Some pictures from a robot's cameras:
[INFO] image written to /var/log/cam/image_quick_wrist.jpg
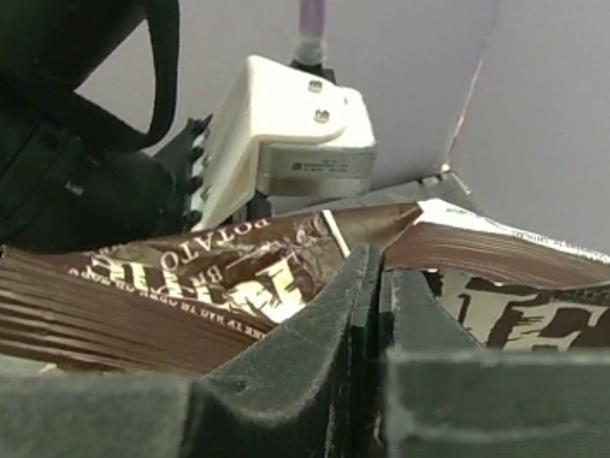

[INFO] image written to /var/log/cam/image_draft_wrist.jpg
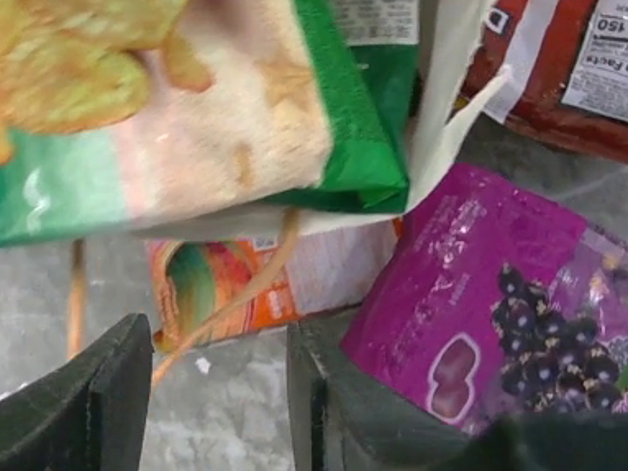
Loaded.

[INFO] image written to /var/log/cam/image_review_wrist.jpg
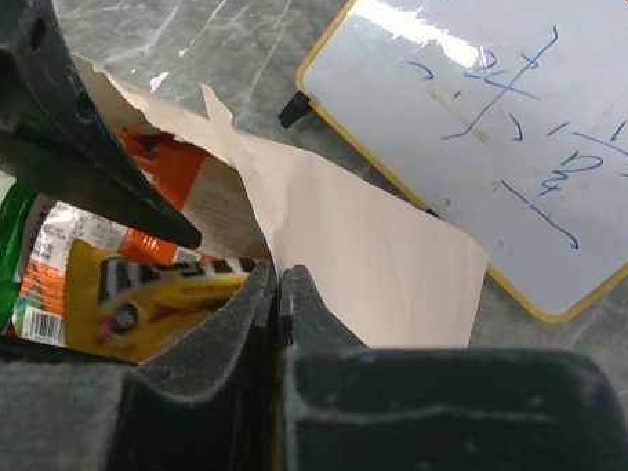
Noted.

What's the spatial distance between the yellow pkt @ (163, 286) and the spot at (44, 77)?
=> 10.0 centimeters
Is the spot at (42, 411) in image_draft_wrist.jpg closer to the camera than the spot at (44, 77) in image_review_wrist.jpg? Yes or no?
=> yes
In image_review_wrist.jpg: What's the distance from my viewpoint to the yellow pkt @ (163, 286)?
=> 21.2 centimeters
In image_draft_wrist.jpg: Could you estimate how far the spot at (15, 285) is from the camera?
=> 34.3 centimeters
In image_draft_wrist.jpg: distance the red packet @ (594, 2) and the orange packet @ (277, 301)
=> 21.6 centimeters
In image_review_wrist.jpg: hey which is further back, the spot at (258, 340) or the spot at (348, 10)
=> the spot at (348, 10)
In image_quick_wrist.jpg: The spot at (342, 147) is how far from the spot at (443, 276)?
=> 9.9 centimeters
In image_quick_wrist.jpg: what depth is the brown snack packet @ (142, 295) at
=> 15.2 centimeters
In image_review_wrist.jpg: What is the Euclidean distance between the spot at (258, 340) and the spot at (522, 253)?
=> 37.7 centimeters
